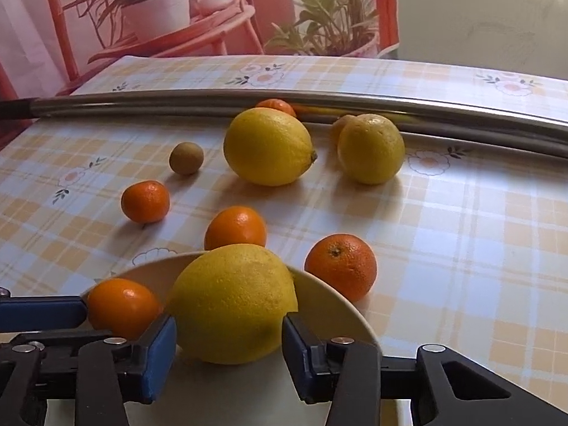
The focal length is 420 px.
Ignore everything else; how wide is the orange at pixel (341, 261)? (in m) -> Approx. 0.036 m.
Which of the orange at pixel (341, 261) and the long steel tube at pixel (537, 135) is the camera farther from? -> The long steel tube.
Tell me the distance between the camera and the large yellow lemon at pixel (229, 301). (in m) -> Approx. 0.167 m.
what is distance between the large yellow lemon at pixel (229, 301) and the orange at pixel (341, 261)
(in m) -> Approx. 0.065 m.
